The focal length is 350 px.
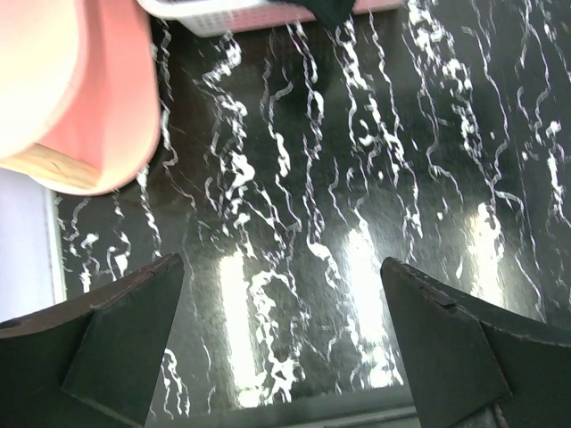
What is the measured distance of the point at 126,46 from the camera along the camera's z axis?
0.413m

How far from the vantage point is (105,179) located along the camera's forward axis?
0.403 meters

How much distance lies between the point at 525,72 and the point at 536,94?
0.031 meters

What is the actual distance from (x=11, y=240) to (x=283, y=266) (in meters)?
0.325

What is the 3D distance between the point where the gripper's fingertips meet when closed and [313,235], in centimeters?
28.5

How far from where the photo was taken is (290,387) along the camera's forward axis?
16.59 inches

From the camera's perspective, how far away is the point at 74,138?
0.403m

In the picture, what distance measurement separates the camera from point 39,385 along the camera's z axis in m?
0.063

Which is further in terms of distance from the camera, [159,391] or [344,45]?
[344,45]

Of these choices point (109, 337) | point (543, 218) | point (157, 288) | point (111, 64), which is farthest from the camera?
point (543, 218)

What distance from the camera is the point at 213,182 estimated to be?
17.09 inches

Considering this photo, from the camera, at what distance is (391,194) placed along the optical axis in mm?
437

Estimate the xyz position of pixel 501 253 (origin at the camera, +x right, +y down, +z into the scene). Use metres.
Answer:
(0.271, 0.046, 0.435)

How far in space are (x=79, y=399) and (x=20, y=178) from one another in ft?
1.472

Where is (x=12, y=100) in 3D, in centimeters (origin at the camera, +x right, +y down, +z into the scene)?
(-19.1, -8.2, 24.0)

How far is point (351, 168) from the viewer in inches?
17.23

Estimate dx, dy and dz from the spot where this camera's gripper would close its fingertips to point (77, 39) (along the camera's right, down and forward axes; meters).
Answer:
(-0.150, -0.148, 0.100)

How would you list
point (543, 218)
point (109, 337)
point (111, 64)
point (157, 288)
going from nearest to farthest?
point (109, 337) < point (157, 288) < point (111, 64) < point (543, 218)

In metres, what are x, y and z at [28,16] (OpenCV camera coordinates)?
(-0.184, -0.143, 0.245)

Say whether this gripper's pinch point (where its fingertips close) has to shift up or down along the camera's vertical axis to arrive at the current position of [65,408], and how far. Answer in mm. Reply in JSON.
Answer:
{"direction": "down", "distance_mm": 21}

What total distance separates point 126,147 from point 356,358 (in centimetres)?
37.5

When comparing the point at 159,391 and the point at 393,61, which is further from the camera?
the point at 393,61

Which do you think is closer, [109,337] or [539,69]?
[109,337]

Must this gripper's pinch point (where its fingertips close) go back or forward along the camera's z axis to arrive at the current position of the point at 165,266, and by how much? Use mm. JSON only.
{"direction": "back", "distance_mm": 23}

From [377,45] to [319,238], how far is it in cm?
26.2

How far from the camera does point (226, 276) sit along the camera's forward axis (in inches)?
16.84

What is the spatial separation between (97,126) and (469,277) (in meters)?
0.487
